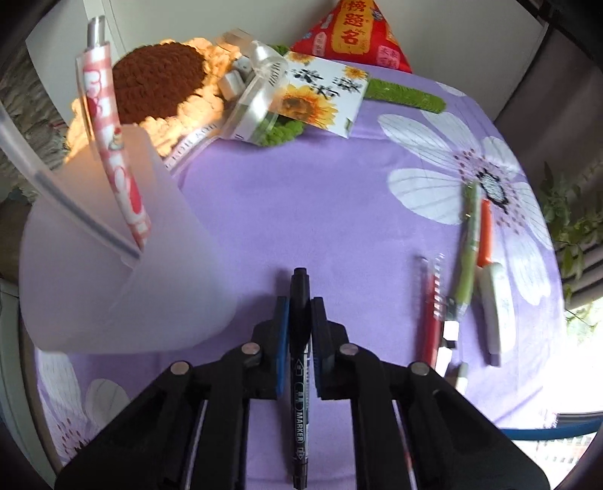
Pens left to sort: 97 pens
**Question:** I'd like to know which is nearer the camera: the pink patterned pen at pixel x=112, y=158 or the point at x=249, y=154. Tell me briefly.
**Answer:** The closer one is the pink patterned pen at pixel x=112, y=158.

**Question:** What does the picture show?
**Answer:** A black gripper holds a marker over a table with a purple floral cloth, a frosted cup, several pens and a crocheted sunflower.

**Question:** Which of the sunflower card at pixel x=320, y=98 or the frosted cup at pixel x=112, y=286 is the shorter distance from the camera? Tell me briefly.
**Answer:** The frosted cup, I think.

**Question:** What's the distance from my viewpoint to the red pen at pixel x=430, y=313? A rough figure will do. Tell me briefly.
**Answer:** The depth is 13 cm.

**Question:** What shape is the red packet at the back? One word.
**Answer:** Triangular

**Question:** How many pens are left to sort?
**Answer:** 97 pens

